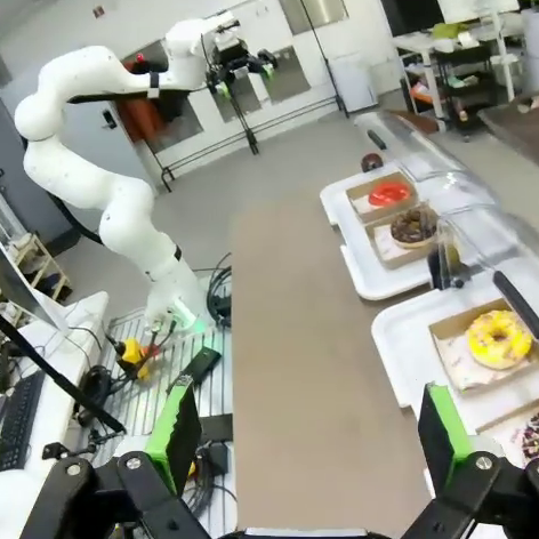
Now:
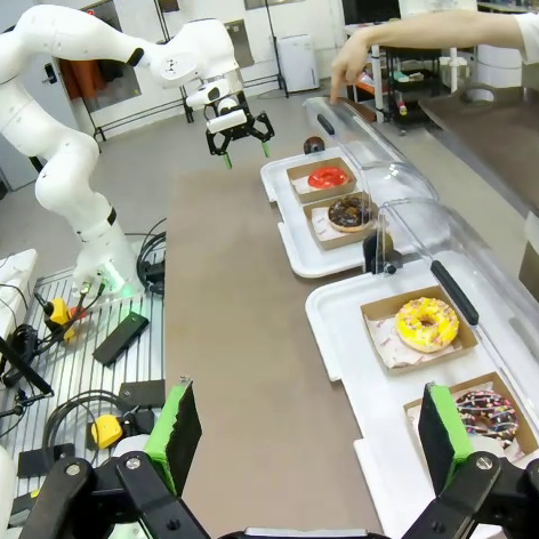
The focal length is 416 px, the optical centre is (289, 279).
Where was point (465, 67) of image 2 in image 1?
[517, 64]
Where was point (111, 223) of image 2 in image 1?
[178, 260]
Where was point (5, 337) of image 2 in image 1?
[76, 379]
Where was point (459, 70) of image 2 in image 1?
[512, 67]
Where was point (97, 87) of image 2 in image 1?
[158, 128]
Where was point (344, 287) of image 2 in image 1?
[411, 306]
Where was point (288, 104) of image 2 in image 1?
[347, 124]
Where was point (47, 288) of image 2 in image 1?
[120, 328]
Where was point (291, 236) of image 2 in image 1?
[355, 258]
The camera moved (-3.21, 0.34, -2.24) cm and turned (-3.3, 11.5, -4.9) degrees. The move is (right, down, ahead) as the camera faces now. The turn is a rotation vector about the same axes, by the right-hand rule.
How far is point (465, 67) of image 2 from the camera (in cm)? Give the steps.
In image 1: (517, 64)
Lens distortion: too large to triangulate
Estimated depth ≈ 291.7 cm
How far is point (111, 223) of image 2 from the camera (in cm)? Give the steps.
In image 1: (178, 260)
Lens distortion: too large to triangulate
Estimated depth ≈ 97.4 cm
